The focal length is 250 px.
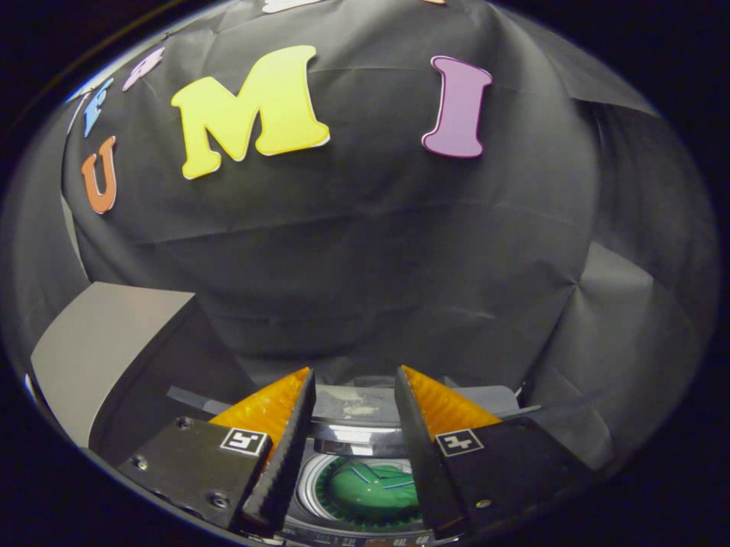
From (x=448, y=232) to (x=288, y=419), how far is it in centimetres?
54.8

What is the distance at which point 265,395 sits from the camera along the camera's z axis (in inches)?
4.13

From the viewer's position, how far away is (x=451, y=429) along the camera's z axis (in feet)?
0.247

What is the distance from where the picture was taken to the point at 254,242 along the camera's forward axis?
549mm

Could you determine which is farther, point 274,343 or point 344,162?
point 274,343

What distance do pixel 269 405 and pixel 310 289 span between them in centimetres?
56.4

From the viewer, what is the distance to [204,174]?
0.416 meters

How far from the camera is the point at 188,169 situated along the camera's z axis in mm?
402

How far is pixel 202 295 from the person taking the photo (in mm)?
674

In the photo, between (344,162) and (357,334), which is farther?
(357,334)

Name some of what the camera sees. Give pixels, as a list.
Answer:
- washing machine (354, 437)

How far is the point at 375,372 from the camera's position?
3.083 ft

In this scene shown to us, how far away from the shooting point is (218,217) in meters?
0.498

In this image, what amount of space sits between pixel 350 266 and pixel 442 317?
336 mm

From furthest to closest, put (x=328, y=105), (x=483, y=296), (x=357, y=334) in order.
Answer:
(x=357, y=334), (x=483, y=296), (x=328, y=105)

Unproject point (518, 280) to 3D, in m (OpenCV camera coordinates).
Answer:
(0.391, 0.019, 0.536)

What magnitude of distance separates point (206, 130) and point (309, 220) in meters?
0.353

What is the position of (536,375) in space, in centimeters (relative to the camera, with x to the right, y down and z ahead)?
(50.3, 33.8, 51.8)
